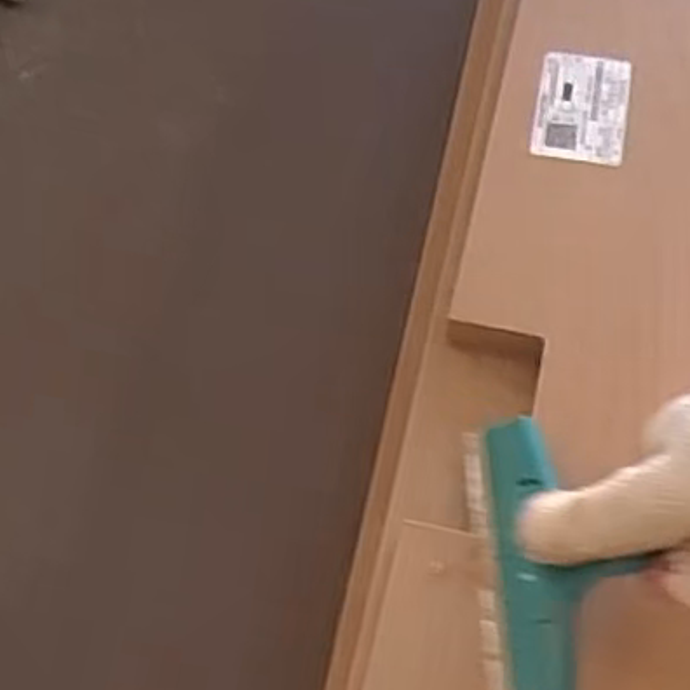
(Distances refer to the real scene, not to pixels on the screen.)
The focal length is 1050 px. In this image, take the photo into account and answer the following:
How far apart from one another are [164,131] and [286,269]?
0.345 feet

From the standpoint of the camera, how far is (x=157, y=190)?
0.607m

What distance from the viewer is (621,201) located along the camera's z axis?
1.461 ft

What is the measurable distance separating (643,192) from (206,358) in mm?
261

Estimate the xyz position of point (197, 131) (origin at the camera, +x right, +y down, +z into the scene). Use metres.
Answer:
(-0.085, -0.123, 0.614)

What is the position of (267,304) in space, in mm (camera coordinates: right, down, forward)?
(-44, -23, 605)

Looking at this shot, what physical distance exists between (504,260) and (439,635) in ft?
0.514

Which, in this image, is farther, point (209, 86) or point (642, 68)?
point (209, 86)

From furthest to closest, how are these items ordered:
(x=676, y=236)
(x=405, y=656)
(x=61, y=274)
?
(x=61, y=274) > (x=676, y=236) > (x=405, y=656)

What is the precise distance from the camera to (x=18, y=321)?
1.925ft

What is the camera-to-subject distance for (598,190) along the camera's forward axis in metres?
0.446

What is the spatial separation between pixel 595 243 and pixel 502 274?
0.044 m

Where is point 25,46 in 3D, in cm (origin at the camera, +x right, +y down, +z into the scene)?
(-18.8, -17.6, 63.3)

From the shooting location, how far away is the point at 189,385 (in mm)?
583

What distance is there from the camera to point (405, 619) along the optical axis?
14.59 inches

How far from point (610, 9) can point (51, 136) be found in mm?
322

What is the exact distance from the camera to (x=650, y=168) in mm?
449

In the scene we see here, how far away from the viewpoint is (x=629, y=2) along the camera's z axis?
1.614 feet

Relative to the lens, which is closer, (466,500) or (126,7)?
(466,500)

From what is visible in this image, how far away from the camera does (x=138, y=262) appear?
59.9 cm

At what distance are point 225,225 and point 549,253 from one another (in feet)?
0.767

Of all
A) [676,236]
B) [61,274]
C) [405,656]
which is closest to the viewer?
[405,656]
